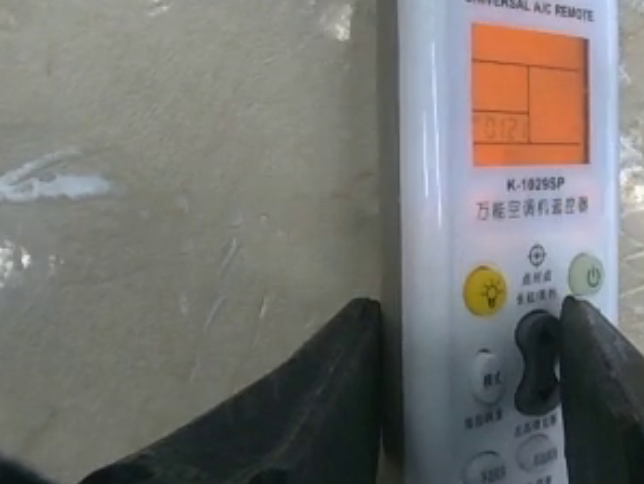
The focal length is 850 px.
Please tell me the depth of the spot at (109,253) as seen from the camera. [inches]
I'd say 6.4 in.

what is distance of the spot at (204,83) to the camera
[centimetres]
It's 16.0 cm away.

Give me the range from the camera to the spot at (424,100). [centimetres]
Close to 13.1 cm.

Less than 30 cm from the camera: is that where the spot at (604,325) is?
yes

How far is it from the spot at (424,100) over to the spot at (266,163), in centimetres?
Close to 4.1 cm.

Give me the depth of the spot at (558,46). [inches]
That's 5.6 in.

